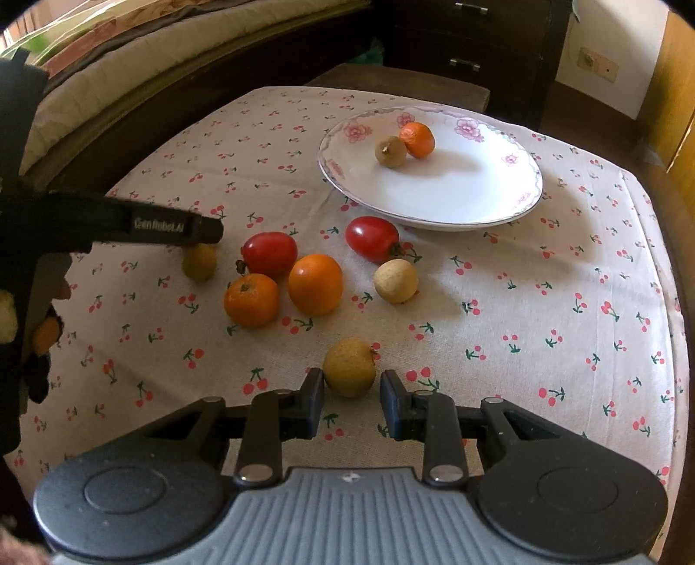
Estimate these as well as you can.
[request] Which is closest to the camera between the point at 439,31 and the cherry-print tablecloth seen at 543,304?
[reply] The cherry-print tablecloth seen at 543,304
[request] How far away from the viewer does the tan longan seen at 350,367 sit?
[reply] 15.6 centimeters
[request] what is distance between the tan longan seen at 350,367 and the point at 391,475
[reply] 10.0 centimeters
